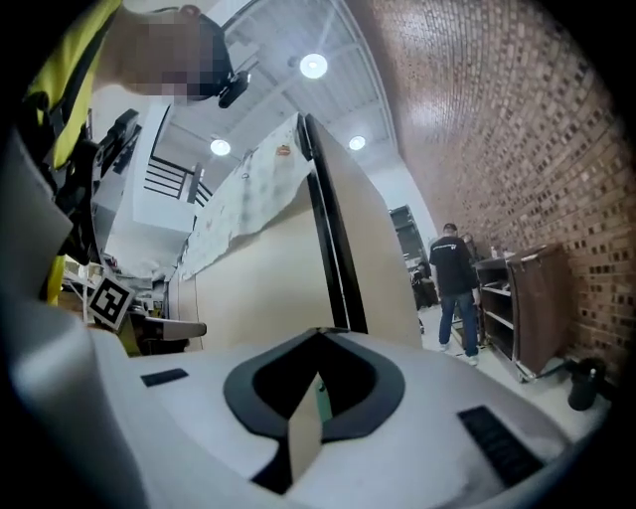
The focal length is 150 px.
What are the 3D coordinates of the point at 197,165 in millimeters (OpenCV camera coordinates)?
(-2510, -1795, 2306)

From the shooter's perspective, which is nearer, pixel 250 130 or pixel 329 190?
pixel 329 190

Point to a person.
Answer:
[454,282]

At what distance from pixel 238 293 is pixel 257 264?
0.138 meters

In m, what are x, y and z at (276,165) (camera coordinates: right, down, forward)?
(-0.123, -0.251, 0.385)

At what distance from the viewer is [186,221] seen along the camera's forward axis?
198.0 centimetres

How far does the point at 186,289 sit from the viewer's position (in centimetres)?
87.5

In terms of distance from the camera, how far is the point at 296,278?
32.1 cm

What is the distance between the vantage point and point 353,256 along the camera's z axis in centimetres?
30.8

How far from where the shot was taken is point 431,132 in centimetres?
175.1

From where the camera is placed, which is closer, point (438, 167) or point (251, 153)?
point (251, 153)

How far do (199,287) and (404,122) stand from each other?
4.437 meters

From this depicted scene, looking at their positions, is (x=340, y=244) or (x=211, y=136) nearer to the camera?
(x=340, y=244)

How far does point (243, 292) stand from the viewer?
0.424 metres

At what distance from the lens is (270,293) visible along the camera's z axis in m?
0.359

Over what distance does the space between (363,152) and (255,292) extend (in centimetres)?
573.3

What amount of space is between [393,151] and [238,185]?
17.732ft

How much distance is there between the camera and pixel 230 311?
0.468 metres
